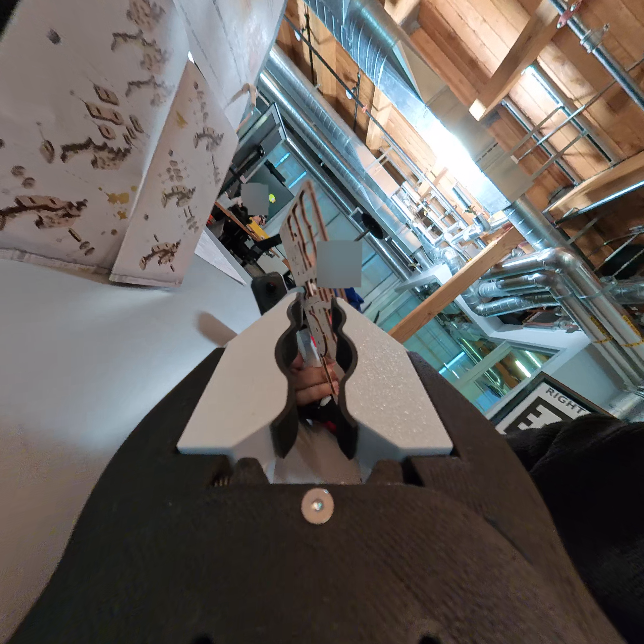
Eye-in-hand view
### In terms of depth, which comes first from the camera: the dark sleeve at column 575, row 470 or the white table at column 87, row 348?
The white table

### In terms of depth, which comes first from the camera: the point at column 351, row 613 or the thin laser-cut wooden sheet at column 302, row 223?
The point at column 351, row 613

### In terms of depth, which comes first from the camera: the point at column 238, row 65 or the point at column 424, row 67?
The point at column 238, row 65

